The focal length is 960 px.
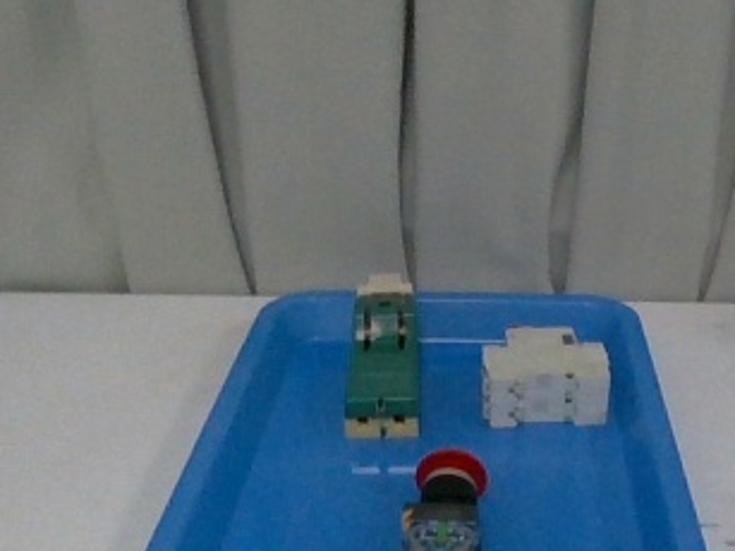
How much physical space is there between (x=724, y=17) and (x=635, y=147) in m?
0.097

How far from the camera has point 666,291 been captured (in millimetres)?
698

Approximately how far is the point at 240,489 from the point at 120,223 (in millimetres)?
264

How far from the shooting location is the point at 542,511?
1.655 feet

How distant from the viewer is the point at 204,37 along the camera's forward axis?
660 mm

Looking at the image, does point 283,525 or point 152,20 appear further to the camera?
point 152,20

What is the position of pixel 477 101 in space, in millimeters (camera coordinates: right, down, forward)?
(74, -114, 648)

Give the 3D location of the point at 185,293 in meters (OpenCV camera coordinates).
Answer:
(-0.135, 0.015, 0.751)

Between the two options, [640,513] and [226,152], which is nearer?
[640,513]

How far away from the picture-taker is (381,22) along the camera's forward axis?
0.631m

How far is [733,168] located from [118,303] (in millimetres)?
477

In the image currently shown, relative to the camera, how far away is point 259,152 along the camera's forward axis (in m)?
0.683

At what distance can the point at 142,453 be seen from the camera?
0.583 meters

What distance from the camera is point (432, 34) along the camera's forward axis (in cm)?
63.2

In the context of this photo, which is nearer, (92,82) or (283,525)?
(283,525)

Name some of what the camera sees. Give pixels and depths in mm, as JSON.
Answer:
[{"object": "blue tray", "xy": [286, 545], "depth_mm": 494}, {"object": "white block", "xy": [544, 382], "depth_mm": 573}, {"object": "green-topped block", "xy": [381, 358], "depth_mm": 604}, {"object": "button", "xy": [446, 525], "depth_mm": 453}]

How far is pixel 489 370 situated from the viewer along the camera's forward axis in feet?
1.902

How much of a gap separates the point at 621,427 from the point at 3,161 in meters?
0.463
